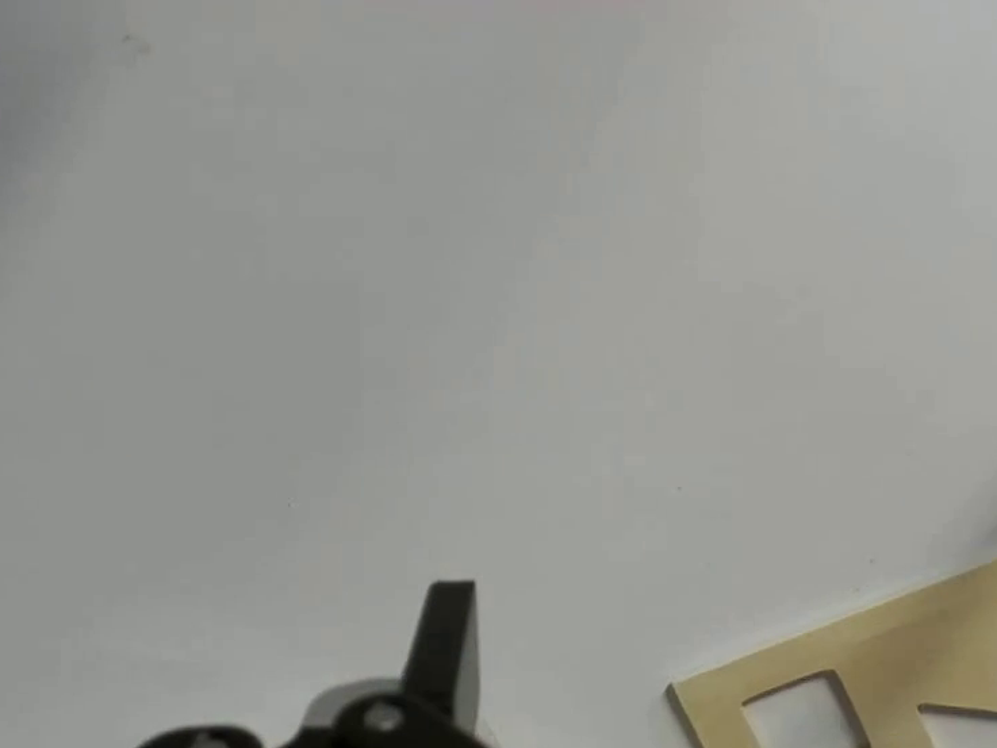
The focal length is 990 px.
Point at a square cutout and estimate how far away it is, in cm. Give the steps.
Location: (802, 718)
Opposite edges: (759, 746), (852, 709)
Apparent span = sqrt((852 - 759)**2 + (746 - 709)**2) = 100 px
Real span ~ 3.5 cm
Depth = focal length * real span / apparent span = 990 * 3.5 / 100 = 34.6 cm
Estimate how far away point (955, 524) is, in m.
0.319
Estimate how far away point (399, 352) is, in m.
0.337
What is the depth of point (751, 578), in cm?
33.6
